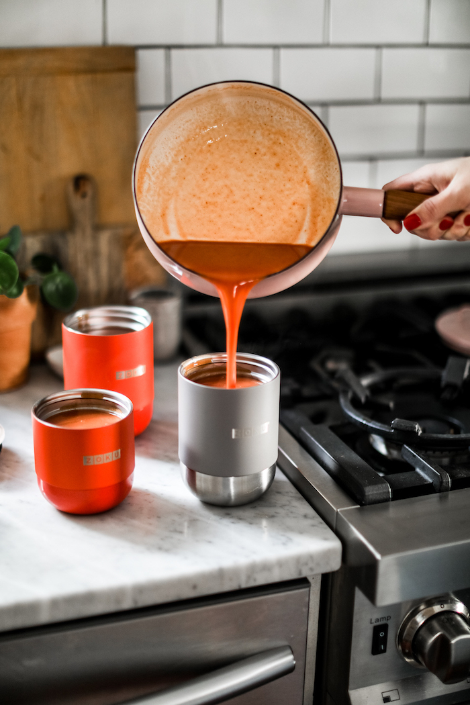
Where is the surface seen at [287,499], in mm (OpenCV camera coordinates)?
(59, 164, 711)

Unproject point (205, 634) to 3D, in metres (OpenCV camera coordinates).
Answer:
(-0.03, 0.27, 0.61)

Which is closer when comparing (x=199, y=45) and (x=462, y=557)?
(x=462, y=557)

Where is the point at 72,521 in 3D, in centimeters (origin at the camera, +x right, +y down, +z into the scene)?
(-17, 18, 66)

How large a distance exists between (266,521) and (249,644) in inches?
4.7

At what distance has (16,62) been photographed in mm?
978

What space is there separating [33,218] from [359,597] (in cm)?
78

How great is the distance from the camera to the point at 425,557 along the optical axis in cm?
59

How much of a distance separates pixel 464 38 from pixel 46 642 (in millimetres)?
1251

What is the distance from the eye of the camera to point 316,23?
3.72ft

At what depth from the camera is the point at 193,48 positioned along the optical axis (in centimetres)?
108

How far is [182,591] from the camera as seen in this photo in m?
0.59

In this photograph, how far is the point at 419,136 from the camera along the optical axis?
1269mm

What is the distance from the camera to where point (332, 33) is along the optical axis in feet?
3.77

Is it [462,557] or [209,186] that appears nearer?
[462,557]

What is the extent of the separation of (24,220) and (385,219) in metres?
0.61

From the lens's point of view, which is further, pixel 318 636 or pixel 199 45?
pixel 199 45

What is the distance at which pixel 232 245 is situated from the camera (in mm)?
727

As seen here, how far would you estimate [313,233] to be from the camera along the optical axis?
0.72 meters

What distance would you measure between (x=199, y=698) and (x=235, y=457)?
0.22 meters

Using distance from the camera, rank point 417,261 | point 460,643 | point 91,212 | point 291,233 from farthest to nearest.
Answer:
point 417,261 → point 91,212 → point 291,233 → point 460,643

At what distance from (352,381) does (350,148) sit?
0.56 metres

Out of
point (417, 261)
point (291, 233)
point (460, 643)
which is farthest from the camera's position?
point (417, 261)
